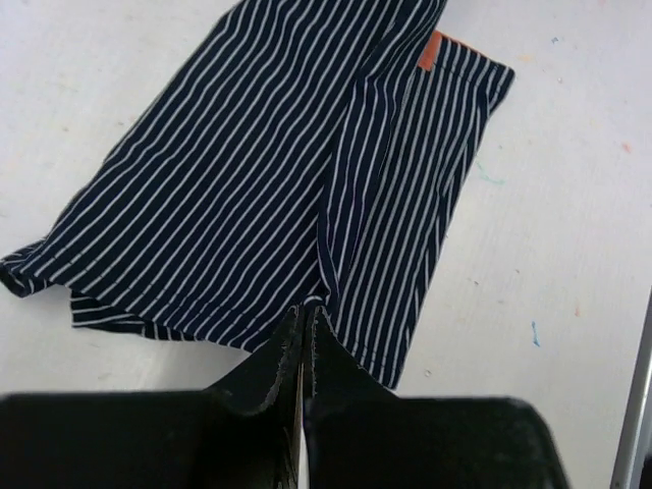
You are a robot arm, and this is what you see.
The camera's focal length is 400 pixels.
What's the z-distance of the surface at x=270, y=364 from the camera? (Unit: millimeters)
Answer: 90 millimeters.
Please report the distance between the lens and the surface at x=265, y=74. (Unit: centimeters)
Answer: 23.5 centimeters.
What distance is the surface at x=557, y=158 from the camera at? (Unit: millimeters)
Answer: 280 millimeters.
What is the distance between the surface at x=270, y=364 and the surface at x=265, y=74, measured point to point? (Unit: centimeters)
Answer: 19.5 centimeters.
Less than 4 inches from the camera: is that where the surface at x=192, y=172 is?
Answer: No.
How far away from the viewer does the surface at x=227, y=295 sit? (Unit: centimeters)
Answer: 21.6 centimeters.
